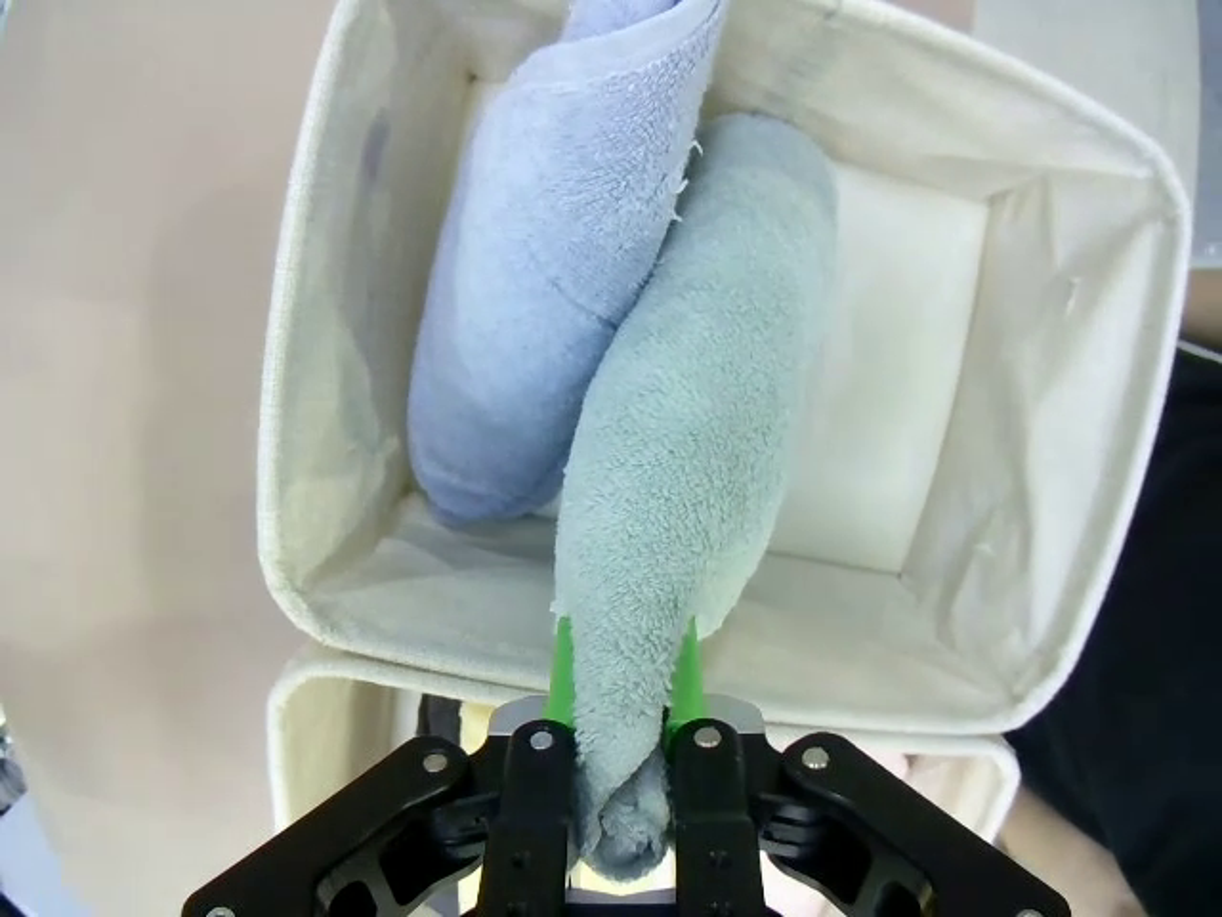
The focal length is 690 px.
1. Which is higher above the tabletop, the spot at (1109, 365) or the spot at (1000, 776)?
The spot at (1000, 776).
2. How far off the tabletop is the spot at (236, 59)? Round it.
0 in.
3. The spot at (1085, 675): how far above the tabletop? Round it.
2 in.
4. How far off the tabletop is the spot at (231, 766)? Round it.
0 in.
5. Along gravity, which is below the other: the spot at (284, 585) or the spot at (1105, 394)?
The spot at (1105, 394).
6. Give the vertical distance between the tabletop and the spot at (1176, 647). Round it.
4 in.
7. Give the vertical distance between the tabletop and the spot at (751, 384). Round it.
6 in.
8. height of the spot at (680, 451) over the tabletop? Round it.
7 in.
